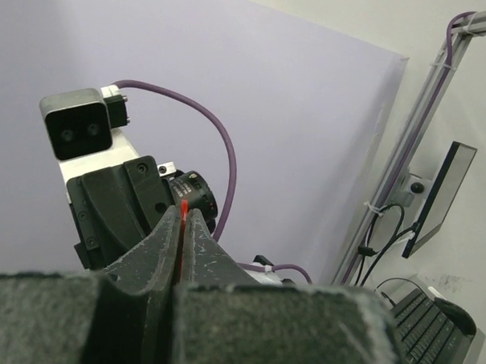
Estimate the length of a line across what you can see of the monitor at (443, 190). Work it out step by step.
Physical span: about 20.1 cm
Endpoints: (415, 250), (465, 145)
Apparent span = sqrt((465 - 415)^2 + (250 - 145)^2) = 116 px
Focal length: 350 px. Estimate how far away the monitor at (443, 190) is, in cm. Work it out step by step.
Distance = focal length * physical span / apparent span = 350 * 20.1 / 116 = 60.6 cm
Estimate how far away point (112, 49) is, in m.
0.722
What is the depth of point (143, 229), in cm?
21.9
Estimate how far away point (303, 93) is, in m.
0.754
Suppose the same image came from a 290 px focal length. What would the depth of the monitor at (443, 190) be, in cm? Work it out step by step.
Distance = focal length * physical span / apparent span = 290 * 20.1 / 116 = 50.2 cm
